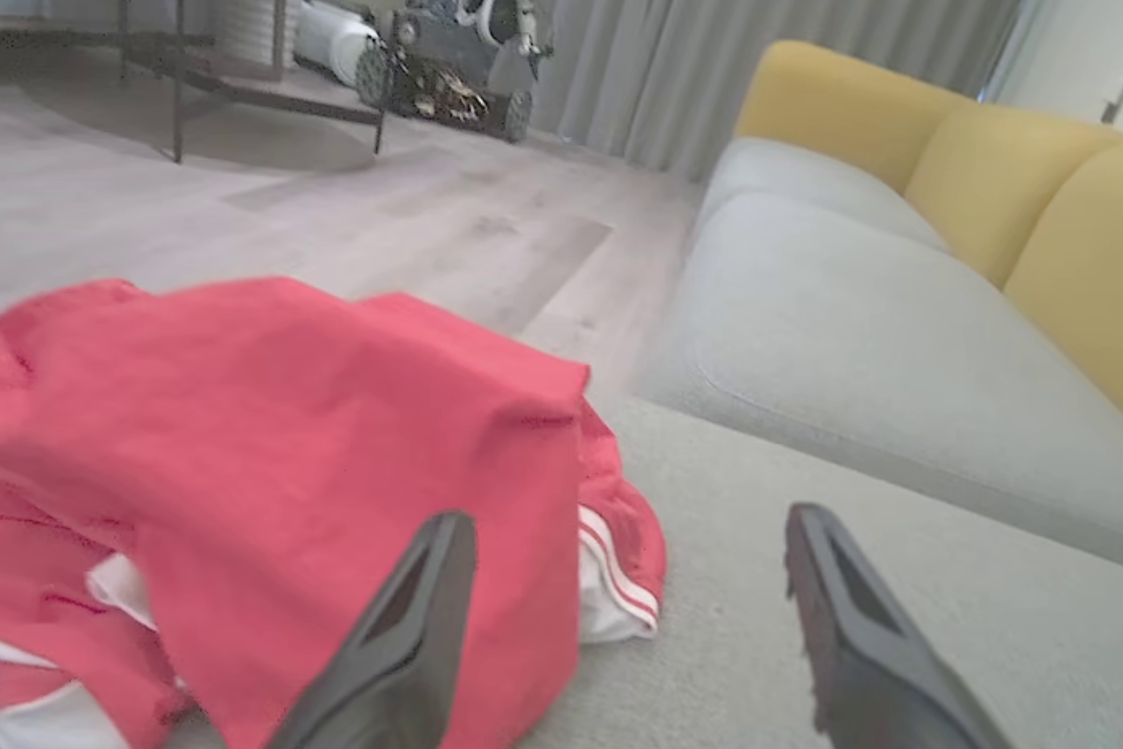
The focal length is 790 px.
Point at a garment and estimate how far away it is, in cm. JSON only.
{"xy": [141, 544], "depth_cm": 22.5}
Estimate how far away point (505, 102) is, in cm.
312.1
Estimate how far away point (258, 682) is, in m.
0.214
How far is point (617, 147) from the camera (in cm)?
365.6
